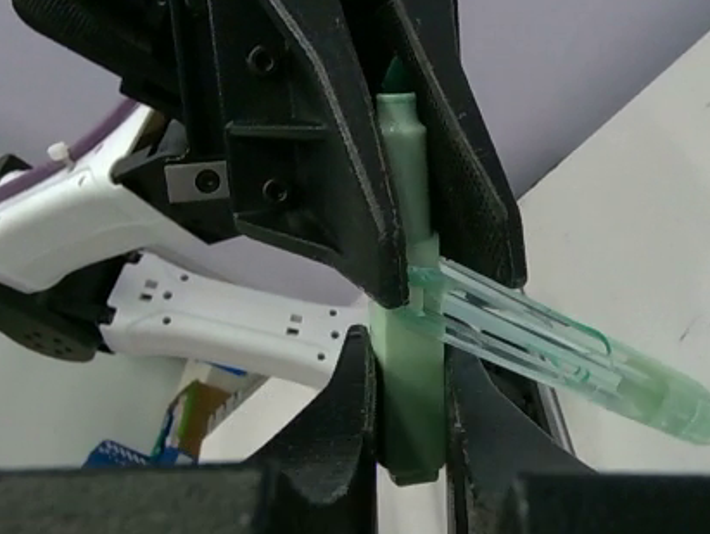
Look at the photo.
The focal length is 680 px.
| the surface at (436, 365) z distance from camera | 116 mm. |
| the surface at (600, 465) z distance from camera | 478 mm. |
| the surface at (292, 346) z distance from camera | 476 mm. |
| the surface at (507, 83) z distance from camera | 670 mm. |
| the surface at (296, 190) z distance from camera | 143 mm. |
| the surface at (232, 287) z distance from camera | 494 mm. |
